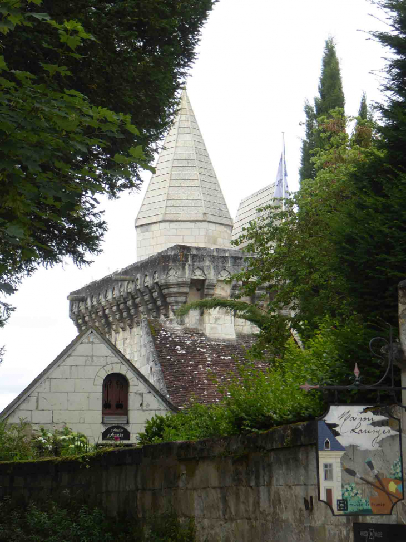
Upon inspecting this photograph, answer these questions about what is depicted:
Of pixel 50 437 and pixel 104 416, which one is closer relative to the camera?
pixel 50 437

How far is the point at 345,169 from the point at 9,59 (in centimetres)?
1006

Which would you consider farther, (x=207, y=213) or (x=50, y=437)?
(x=207, y=213)

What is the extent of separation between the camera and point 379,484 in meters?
7.79

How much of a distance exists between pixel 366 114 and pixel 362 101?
5.92ft

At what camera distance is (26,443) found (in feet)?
54.2

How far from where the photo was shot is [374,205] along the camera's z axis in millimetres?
10242

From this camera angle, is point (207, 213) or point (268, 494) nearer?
point (268, 494)

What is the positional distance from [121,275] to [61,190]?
22075 millimetres

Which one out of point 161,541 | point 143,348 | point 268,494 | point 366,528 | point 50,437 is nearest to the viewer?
point 366,528

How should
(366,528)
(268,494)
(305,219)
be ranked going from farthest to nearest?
(305,219) → (268,494) → (366,528)

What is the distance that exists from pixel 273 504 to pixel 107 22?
785 centimetres

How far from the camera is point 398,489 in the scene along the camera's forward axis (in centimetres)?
776

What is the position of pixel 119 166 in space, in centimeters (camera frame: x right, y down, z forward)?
(-110, -138, 1243)

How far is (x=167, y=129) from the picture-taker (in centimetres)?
1644

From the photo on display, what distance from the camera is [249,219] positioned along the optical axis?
115 ft

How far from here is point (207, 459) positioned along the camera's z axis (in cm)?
1062

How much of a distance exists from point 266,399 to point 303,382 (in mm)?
437

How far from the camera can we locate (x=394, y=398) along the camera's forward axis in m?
7.77

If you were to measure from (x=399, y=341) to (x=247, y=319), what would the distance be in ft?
42.3

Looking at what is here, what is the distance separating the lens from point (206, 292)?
97.2 ft

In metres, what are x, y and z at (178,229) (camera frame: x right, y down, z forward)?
(-0.82, -1.41, 31.67)

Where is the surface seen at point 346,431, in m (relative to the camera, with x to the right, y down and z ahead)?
(1.20, 1.34, 7.82)
